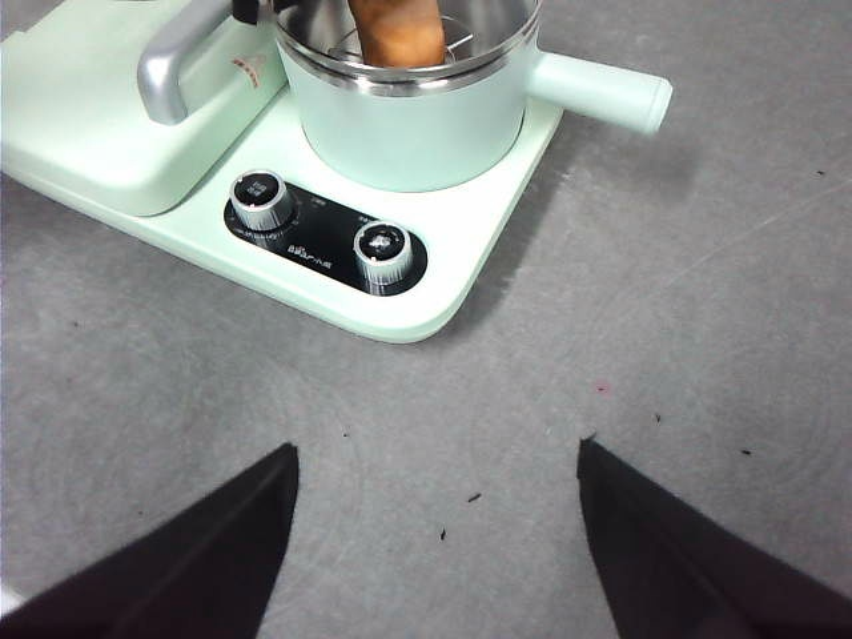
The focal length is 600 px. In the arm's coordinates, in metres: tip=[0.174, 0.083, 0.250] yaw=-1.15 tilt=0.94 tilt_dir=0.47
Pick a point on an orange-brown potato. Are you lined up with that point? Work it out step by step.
Orange-brown potato: pixel (401, 32)
Where the gripper would land, going straight down: (461, 609)
Offset right in the picture ~ -0.028 m
Offset up in the picture ~ 0.276 m
Picture right, in the arm's axes = (cos(yaw), sin(yaw)) = (cos(-1.15), sin(-1.15)) = (0.408, -0.913)
Picture up, in the arm's axes = (-sin(yaw), cos(yaw)) = (0.913, 0.408)
Move = offset right * picture right + offset up * picture up = -0.028 * (0.408, -0.913) + 0.276 * (0.913, 0.408) = (0.241, 0.138) m
Target = tip + move = (0.174, 0.083) + (0.241, 0.138) = (0.415, 0.221) m
Distance to move = sqrt(0.241**2 + 0.138**2) = 0.278 m
Lined up (within 0.02 m)? 0.278 >= 0.02, so no
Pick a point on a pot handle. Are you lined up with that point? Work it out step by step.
Pot handle: pixel (610, 93)
Where the gripper would land, going straight down: (461, 609)
Offset right in the picture ~ 0.090 m
Offset up in the picture ~ 0.249 m
Picture right, in the arm's axes = (cos(yaw), sin(yaw)) = (cos(-1.15), sin(-1.15)) = (0.408, -0.913)
Picture up, in the arm's axes = (-sin(yaw), cos(yaw)) = (0.913, 0.408)
Move = offset right * picture right + offset up * picture up = 0.090 * (0.408, -0.913) + 0.249 * (0.913, 0.408) = (0.264, 0.019) m
Target = tip + move = (0.174, 0.083) + (0.264, 0.019) = (0.438, 0.102) m
Distance to move = sqrt(0.264**2 + 0.019**2) = 0.265 m
Lined up (within 0.02 m)? 0.265 >= 0.02, so no
